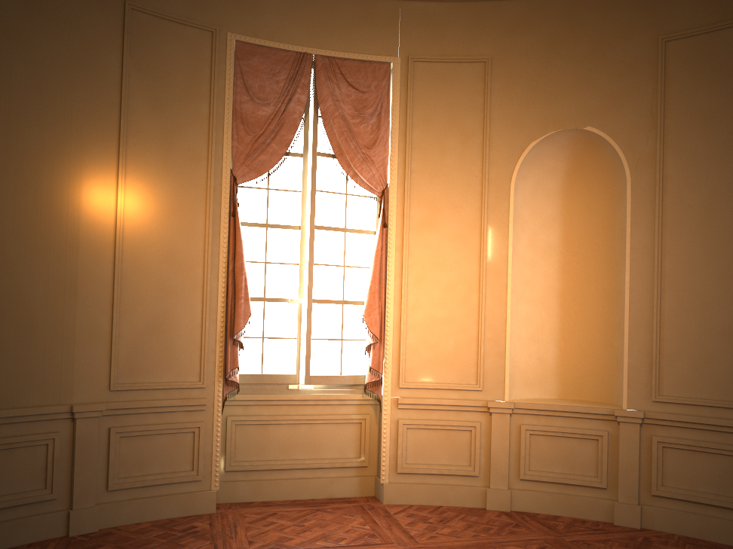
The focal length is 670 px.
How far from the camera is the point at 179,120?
5.23 m

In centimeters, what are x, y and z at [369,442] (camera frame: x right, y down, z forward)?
(2, 147, 578)

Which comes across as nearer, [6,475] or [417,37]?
[6,475]

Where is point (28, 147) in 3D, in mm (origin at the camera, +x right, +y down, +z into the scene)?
(-2204, -827, 4543)

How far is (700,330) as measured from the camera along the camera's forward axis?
15.7 ft

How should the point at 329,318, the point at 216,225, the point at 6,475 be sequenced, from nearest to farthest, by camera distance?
the point at 6,475 → the point at 216,225 → the point at 329,318

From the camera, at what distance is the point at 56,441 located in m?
4.56

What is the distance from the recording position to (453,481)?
548 cm

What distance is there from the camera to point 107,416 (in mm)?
4817

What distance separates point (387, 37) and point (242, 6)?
3.96 feet

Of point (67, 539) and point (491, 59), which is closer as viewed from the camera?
point (67, 539)

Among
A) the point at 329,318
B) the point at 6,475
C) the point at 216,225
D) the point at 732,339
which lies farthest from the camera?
the point at 329,318

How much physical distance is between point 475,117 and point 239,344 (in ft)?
8.89

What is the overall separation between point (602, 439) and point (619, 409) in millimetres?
274

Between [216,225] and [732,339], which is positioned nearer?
[732,339]

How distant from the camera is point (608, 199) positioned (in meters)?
5.61

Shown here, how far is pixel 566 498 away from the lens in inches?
204

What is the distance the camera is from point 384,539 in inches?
179

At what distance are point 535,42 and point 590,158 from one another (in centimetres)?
107

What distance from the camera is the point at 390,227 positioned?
5.65 meters

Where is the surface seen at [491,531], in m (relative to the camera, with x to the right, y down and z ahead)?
(0.91, 1.88, 4.77)

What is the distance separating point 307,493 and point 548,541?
6.74 ft

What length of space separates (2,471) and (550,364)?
4205 mm
